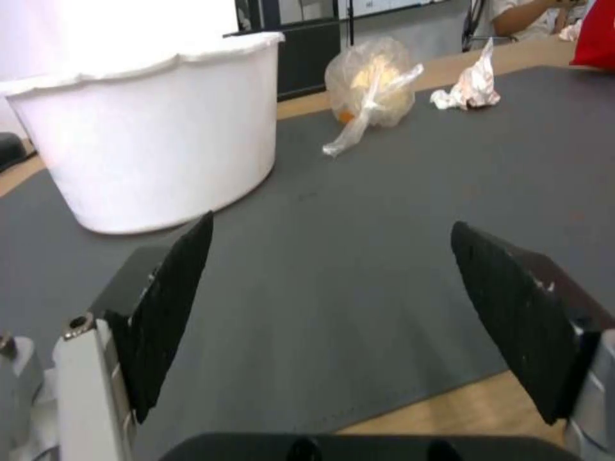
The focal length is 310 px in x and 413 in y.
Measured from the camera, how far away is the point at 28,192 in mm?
338

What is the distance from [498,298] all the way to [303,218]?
0.15m

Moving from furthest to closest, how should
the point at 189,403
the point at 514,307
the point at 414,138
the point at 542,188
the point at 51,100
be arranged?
the point at 414,138
the point at 542,188
the point at 51,100
the point at 189,403
the point at 514,307

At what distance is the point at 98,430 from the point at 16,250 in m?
0.26

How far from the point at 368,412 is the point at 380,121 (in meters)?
0.27

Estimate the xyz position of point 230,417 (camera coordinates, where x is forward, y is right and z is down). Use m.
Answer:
(0.123, -0.030, 0.055)

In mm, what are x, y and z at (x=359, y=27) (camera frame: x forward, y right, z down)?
(2777, 465, -1373)

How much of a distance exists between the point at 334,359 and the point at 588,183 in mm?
209

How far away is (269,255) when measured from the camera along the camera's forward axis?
0.20m

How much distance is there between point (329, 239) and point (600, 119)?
0.29 m

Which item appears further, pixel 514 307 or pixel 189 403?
pixel 189 403

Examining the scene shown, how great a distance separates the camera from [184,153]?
212 mm

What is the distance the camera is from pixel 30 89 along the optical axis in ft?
0.59

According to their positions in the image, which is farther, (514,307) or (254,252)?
(254,252)

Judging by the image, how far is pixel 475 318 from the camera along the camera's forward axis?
142mm

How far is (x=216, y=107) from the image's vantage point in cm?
21.2

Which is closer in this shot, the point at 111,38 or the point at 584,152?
the point at 584,152

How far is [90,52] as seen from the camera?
0.59 meters

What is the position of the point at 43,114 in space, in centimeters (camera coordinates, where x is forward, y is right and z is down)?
(19.0, -16.3, -5.4)

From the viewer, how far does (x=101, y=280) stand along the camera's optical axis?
0.20 m

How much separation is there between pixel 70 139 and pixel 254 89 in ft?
0.40

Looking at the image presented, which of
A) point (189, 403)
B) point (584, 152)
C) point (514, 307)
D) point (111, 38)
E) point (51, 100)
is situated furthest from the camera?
point (111, 38)

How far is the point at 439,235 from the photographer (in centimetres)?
19.2
